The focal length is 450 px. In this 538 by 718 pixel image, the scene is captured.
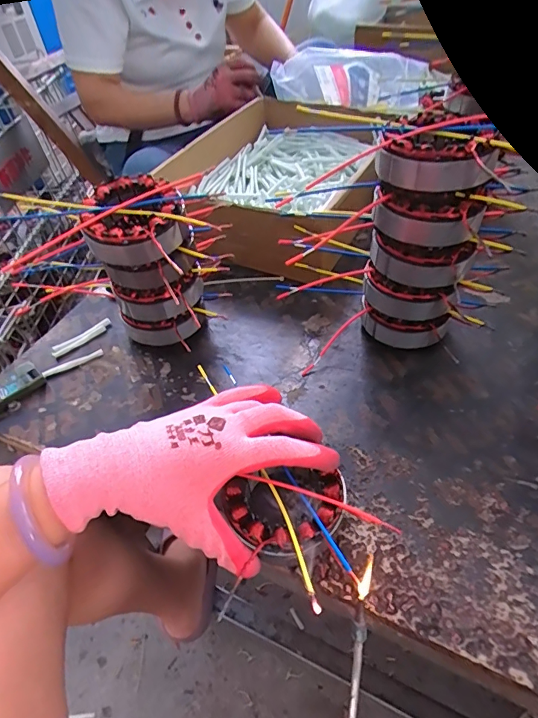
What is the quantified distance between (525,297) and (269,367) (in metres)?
0.299

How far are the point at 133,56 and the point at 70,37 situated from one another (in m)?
0.112

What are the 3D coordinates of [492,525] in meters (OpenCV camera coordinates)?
(0.163, 0.121, 0.325)

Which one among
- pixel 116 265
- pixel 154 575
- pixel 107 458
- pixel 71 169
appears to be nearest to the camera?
pixel 107 458

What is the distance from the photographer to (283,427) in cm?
31.7

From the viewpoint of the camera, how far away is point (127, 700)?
735 mm

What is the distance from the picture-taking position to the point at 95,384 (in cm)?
44.2

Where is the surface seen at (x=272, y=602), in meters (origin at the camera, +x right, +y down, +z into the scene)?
(0.007, 0.443, 0.814)

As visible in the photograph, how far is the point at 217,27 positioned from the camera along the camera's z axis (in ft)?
3.058

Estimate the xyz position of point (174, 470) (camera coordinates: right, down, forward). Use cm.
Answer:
(-5.8, 6.8, 27.3)

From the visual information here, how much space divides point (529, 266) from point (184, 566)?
1.940ft

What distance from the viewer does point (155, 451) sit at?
0.905 feet

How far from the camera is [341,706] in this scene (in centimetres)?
69.7

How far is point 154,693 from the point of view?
2.423 feet

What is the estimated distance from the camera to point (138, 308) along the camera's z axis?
0.426 meters

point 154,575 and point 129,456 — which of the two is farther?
point 154,575

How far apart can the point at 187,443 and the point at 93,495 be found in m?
0.061

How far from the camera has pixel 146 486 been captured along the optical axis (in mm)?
269

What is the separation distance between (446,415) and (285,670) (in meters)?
0.590

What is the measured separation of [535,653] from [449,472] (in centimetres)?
12.4

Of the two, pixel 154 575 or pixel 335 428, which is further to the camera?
pixel 154 575

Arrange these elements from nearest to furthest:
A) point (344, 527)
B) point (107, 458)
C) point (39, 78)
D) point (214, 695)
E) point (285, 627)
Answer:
point (107, 458) → point (344, 527) → point (285, 627) → point (214, 695) → point (39, 78)

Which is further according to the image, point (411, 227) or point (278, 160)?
point (278, 160)
